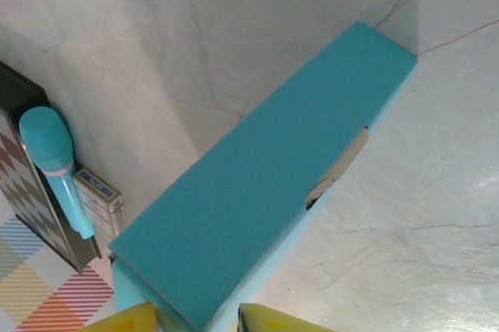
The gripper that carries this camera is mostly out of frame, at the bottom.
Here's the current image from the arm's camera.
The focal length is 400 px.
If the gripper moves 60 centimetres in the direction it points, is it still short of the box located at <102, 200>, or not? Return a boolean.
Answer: false
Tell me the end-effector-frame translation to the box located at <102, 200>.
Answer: 10.1 centimetres to the left, then 13.8 centimetres down, then 29.6 centimetres forward
